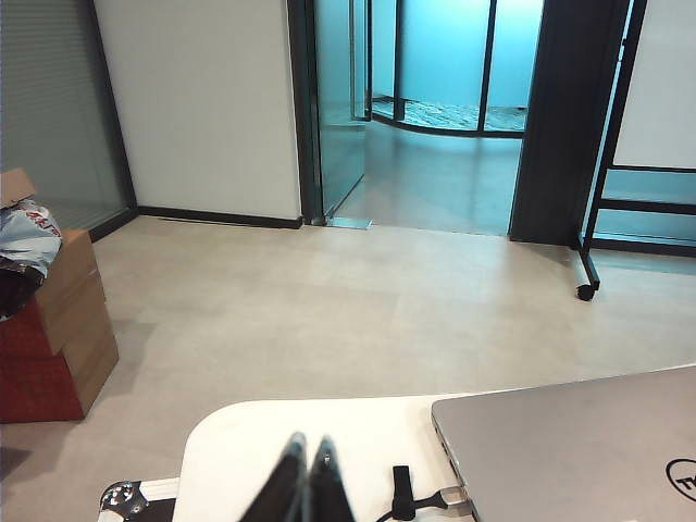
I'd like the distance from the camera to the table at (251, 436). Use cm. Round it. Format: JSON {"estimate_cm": 42}
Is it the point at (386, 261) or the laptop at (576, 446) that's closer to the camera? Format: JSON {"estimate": "laptop at (576, 446)"}
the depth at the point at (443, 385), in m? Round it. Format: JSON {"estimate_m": 1.47}
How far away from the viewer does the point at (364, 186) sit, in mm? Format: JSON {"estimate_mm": 3172}
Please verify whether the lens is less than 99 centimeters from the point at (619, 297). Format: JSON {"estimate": false}
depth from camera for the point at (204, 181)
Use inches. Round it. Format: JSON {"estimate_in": 102}
